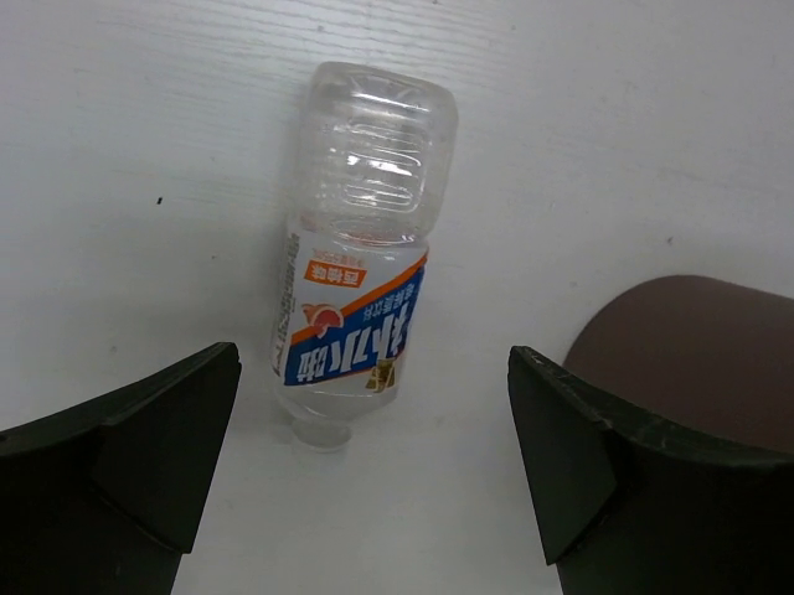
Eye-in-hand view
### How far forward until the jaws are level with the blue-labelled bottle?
0.065m

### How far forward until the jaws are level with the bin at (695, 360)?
0.049m

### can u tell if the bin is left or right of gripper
Right

